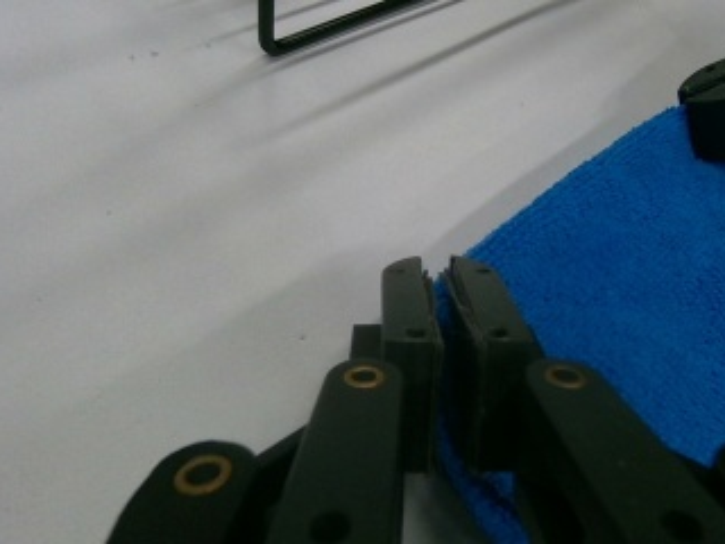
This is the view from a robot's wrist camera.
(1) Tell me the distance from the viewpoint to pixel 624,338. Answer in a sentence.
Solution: Seen from the camera, pixel 624,338 lies at a depth of 104mm.
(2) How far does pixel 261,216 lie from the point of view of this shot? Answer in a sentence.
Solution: The camera's distance to pixel 261,216 comes out to 124mm.
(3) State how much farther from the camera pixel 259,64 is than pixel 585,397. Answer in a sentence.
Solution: The camera's distance to pixel 259,64 is greater than its distance to pixel 585,397 by 85mm.
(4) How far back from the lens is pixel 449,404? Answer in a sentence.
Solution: In camera coordinates, pixel 449,404 has a depth of 85mm.
